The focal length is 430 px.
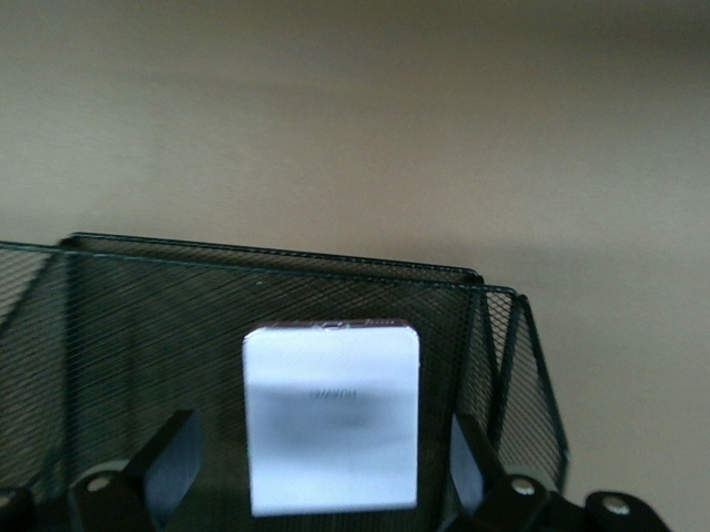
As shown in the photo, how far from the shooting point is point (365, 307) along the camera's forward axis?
26.1cm

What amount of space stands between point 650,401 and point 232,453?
27.8 cm

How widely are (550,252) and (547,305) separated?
34 mm

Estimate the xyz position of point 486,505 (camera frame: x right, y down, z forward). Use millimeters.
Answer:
(30, 55, 98)

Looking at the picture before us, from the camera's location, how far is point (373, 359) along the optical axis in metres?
0.181

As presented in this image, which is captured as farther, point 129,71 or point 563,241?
point 563,241

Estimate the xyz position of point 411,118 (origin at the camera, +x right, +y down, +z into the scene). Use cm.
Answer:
(3.1, -8.8, 25.3)

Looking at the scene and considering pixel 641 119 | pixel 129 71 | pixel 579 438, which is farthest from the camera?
pixel 579 438

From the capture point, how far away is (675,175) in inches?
10.52

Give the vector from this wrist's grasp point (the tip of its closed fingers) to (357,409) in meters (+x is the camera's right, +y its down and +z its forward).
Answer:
(0.011, 0.001, 0.019)

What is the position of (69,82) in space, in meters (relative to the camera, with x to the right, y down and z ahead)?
(-0.162, -0.104, 0.238)

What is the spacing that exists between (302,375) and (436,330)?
113 millimetres

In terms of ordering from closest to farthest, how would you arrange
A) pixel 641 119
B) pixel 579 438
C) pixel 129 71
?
pixel 129 71 → pixel 641 119 → pixel 579 438

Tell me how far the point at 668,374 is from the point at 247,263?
0.284 meters

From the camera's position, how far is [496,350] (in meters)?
0.224

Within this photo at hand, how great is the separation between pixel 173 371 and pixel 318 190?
141 millimetres

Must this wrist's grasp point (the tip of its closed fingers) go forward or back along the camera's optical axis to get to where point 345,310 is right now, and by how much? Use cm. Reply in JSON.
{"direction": "forward", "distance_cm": 9.7}

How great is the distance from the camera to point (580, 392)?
0.924 feet

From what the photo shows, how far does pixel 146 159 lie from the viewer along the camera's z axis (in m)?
0.246

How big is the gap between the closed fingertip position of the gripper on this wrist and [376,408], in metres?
0.027

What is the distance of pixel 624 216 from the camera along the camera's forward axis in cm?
26.8

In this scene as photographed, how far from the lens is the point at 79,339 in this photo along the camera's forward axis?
0.831 feet

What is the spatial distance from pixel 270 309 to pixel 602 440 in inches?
9.38

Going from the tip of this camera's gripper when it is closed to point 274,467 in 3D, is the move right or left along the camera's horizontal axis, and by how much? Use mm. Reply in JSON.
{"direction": "left", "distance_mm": 25}

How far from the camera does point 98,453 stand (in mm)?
264

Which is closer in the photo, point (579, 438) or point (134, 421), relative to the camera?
point (134, 421)
